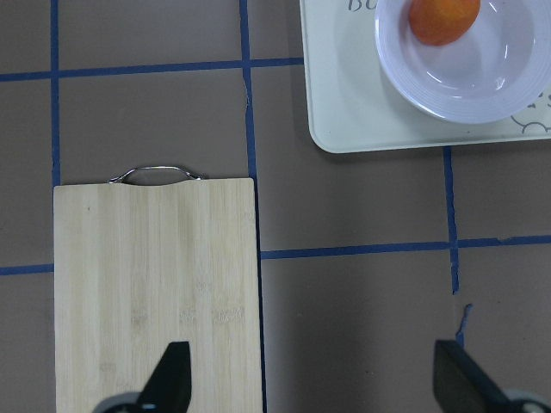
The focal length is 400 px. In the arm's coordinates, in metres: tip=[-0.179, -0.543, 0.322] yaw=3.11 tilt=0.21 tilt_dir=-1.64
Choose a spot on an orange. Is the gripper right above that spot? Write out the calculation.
Orange: pixel (443, 19)
Spot straight below the gripper: (288, 280)
Gap right in the picture ≈ 0.173 m
Gap up in the picture ≈ 0.287 m
Picture right, in the arm's axes = (cos(yaw), sin(yaw)) = (cos(3.11), sin(3.11)) = (-1.000, 0.032)
Picture up, in the arm's axes = (-sin(yaw), cos(yaw)) = (-0.032, -1.000)
Move = gap right × picture right + gap up × picture up = 0.173 × (-1.000, 0.032) + 0.287 × (-0.032, -1.000) = (-0.182, -0.281) m
Target = tip + move = (-0.179, -0.543) + (-0.182, -0.281) = (-0.361, -0.824) m
Distance to move = √((-0.182)² + (-0.281)²) = 0.335 m
Lined up (within 0.02 m)? 0.335 ≥ 0.02, so no
